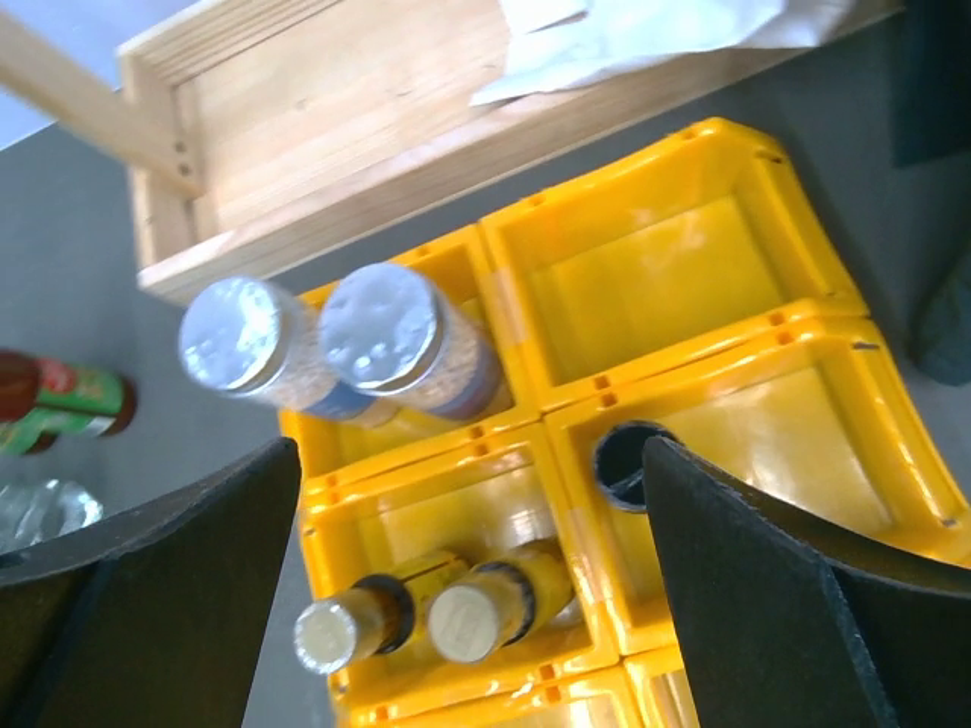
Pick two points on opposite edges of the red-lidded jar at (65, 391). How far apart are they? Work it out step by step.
Real span ≈ 5.0 cm
Edge pixels: (57, 432), (71, 364)
Apparent span = √((71 − 57)² + (432 − 364)²) = 69 px
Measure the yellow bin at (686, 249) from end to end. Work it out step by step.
Real span ≈ 17.9 cm
Edge pixels: (508, 306), (811, 209)
Apparent span = √((811 − 508)² + (306 − 209)²) = 318 px
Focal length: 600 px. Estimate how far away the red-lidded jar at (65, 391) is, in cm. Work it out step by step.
Distance from the camera = focal length × real span / apparent span = 600 × 5.0 / 69 = 43.5 cm
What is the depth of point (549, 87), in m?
0.37
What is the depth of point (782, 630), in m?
0.08
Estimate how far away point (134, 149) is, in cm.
44.0
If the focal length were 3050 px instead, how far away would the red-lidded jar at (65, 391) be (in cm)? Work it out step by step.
Distance from the camera = focal length × real span / apparent span = 3050 × 5.0 / 69 = 221.0 cm
